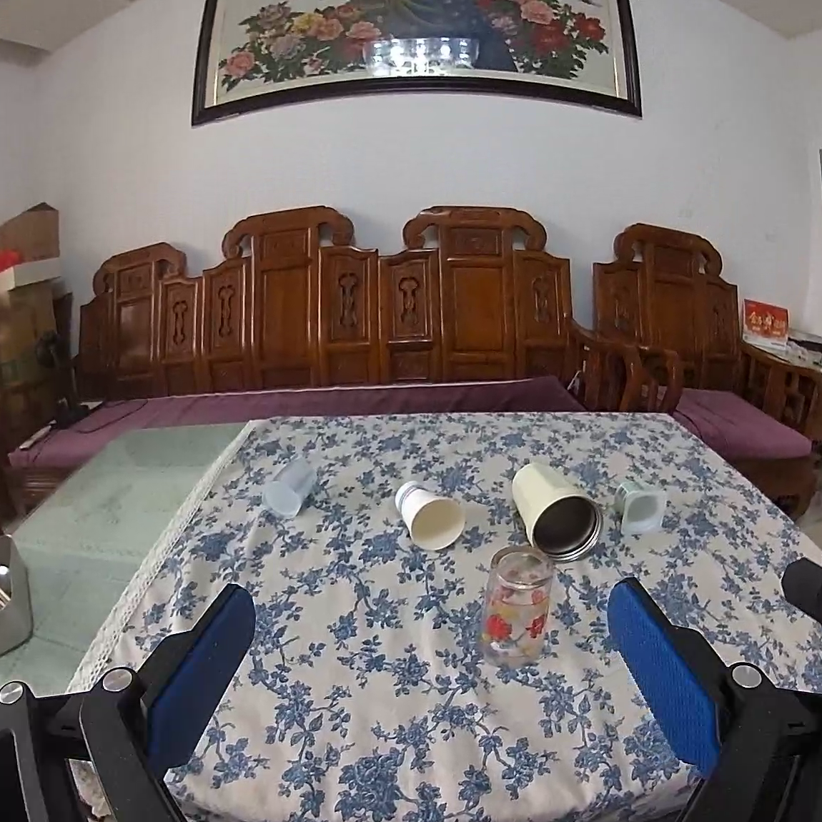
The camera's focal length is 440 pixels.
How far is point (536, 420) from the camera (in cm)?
92.6
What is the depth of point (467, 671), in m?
0.372
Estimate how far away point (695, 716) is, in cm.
6.4
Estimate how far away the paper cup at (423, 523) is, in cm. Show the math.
Real size ~ 6.6 cm
Opposite edges: (414, 543), (437, 494)
Size in the image = sqrt((437 - 414)**2 + (543 - 494)**2) = 54 px
Distance = focal length * real size / size in the image = 440 * 6.6 / 54 = 53.8 cm
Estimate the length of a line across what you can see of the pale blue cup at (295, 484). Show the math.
Real size ~ 8.8 cm
Opposite edges: (270, 510), (312, 468)
Size in the image = sqrt((312 - 270)**2 + (510 - 468)**2) = 59 px
